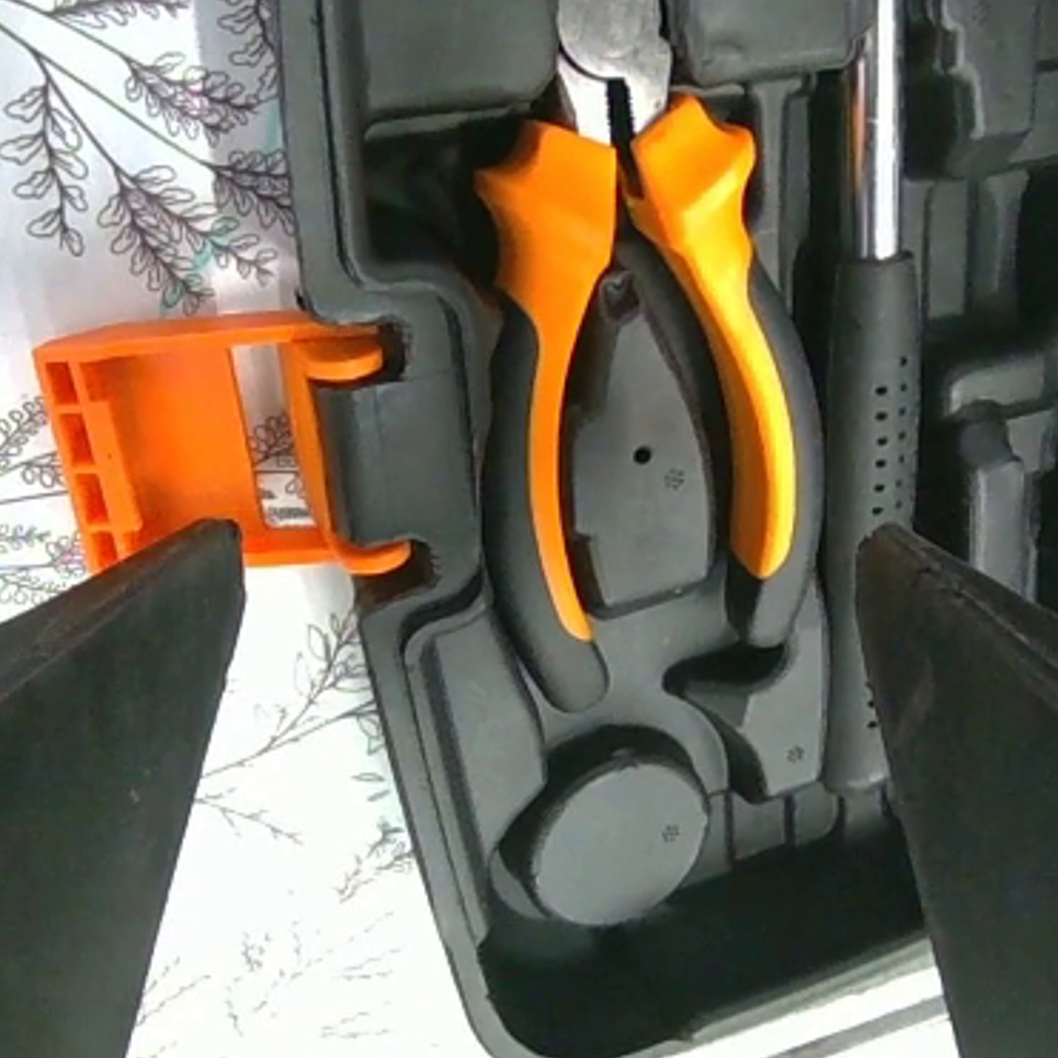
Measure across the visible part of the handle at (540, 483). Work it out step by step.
Actual size ≈ 8.6 cm
Endpoints: (536, 685), (548, 123)
Apparent size = √((548 - 536)² + (685 - 123)²) = 562 px
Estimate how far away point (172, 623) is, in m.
0.12
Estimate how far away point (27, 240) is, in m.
0.15
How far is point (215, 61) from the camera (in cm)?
15.4
